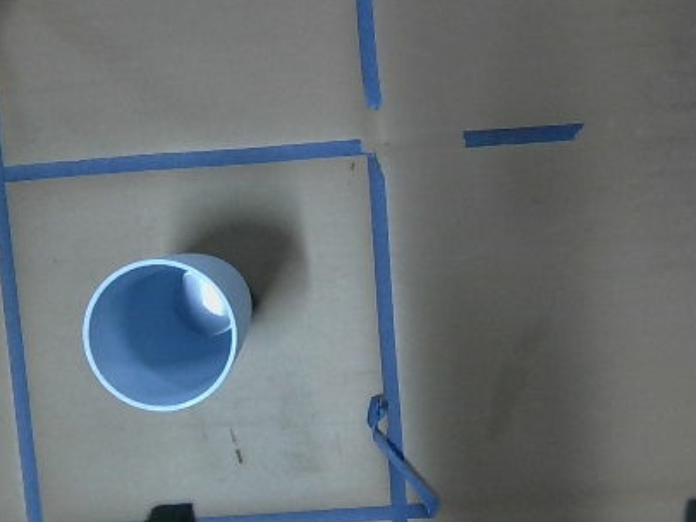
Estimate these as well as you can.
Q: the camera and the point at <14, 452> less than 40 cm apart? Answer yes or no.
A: No.
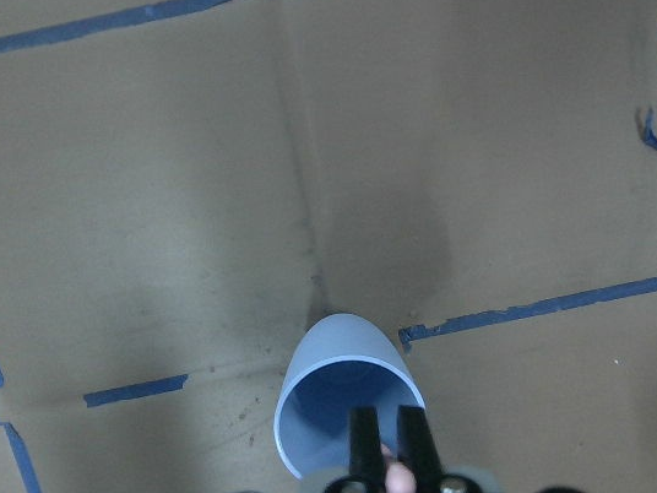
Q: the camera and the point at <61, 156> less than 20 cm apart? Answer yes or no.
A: No.
